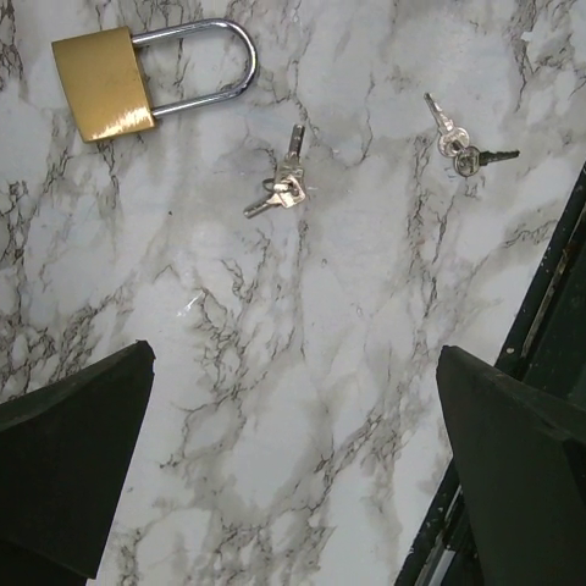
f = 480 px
How wide is the brass padlock located at (98,66) where the fingers would close on it in m? Tell me briefly. -> Looks like 0.049 meters.
Tell me how long the brass padlock located at (98,66) is, end to end. Report lengths in m. Tell me briefly. -> Roughly 0.114 meters.
